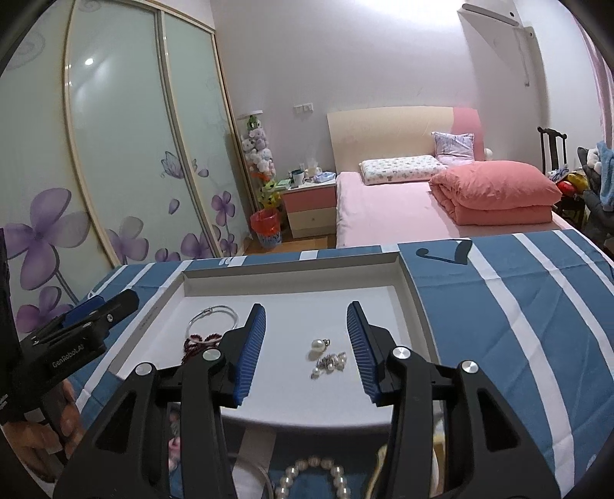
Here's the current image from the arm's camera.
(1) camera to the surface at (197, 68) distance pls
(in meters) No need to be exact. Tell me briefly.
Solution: In camera coordinates, the surface at (197, 68) has a depth of 1.35 m.
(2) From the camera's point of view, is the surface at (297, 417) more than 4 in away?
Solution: yes
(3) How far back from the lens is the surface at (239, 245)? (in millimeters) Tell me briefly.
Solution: The distance between the lens and the surface at (239, 245) is 2015 mm.
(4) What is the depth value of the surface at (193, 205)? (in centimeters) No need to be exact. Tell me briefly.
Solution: The distance from the camera to the surface at (193, 205) is 146 cm.
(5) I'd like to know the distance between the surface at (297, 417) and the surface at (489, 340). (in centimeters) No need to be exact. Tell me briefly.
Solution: The surface at (297, 417) and the surface at (489, 340) are 20 cm apart.
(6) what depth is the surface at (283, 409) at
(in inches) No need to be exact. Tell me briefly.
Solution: Relative to the camera, the surface at (283, 409) sits at a depth of 7 in.
